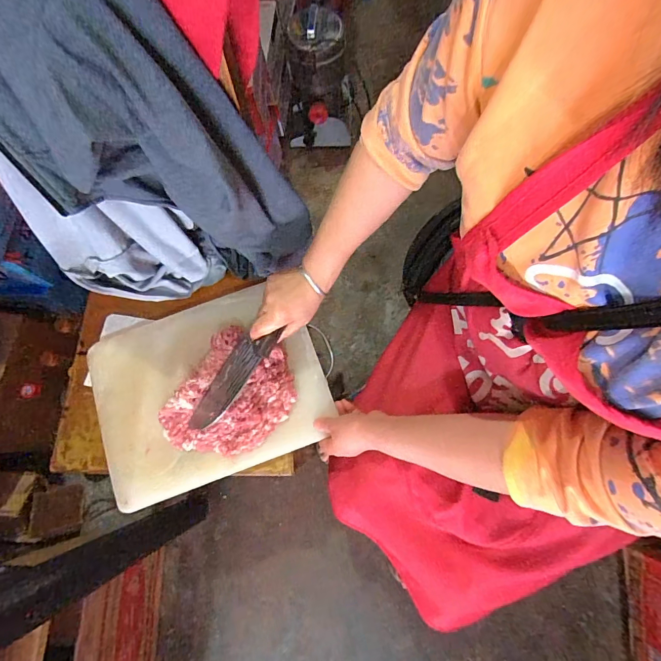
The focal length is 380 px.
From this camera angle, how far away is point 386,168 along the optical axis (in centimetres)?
43.7

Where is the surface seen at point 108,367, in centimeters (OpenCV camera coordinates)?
(-35.3, 5.9, 60.5)

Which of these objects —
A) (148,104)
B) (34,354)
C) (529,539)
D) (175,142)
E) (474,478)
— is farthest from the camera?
(34,354)

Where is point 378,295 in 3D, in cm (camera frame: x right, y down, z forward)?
(13.4, -9.6, 105.7)

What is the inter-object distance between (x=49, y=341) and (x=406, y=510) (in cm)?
80.3

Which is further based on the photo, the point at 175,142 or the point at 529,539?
the point at 529,539

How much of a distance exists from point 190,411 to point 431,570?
40.2 cm

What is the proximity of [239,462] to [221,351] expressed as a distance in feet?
0.55

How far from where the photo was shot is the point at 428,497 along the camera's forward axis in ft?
1.55

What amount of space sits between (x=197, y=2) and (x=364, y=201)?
0.24 meters

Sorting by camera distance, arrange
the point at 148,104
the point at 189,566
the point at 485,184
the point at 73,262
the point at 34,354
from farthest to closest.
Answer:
the point at 189,566, the point at 34,354, the point at 73,262, the point at 148,104, the point at 485,184

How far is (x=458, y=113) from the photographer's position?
296mm

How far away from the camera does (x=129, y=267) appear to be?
1.704 ft

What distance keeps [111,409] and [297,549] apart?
0.58 meters

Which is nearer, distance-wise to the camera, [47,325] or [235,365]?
[235,365]

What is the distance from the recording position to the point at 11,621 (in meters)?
0.42

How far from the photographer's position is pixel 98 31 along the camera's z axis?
0.952 feet

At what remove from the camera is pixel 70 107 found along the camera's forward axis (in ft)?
1.00

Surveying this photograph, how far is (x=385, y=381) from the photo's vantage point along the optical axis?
56.9cm

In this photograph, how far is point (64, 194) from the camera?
0.38 m

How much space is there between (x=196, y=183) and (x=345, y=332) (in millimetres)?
673

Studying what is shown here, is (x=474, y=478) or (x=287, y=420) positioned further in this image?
(x=287, y=420)

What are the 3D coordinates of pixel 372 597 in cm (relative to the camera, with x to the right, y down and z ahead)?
(9.2, 59.1, 84.3)
